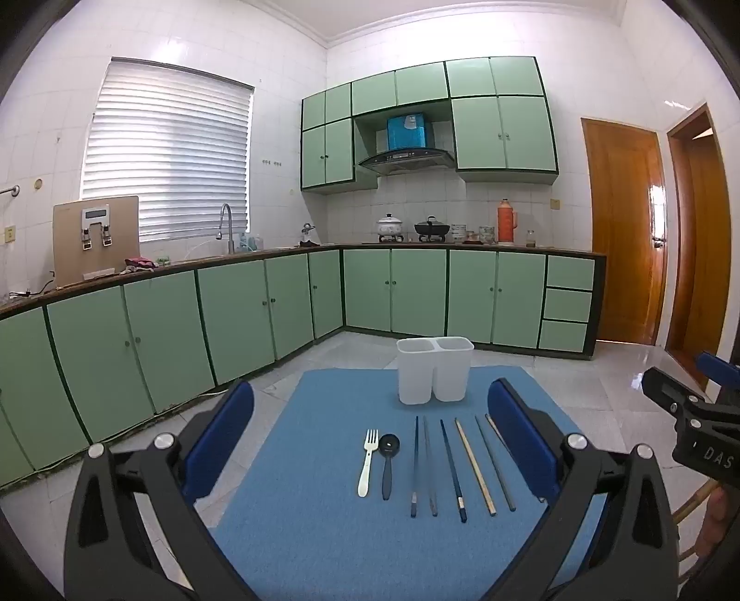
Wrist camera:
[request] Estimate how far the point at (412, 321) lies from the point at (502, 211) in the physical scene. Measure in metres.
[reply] The direct distance between the point at (502, 211) and the point at (412, 321) works out to 1.123 m.
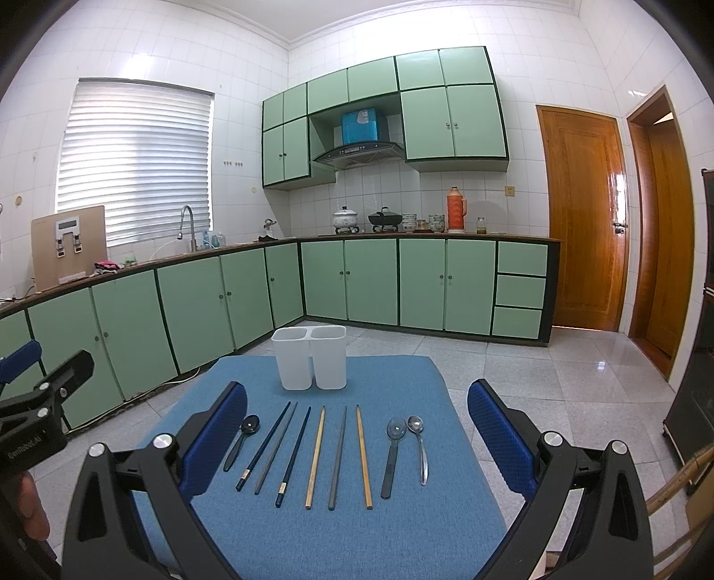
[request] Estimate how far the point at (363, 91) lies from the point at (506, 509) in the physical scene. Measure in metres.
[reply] The direct distance between the point at (506, 509) and the point at (363, 91) works out to 2.833 m.
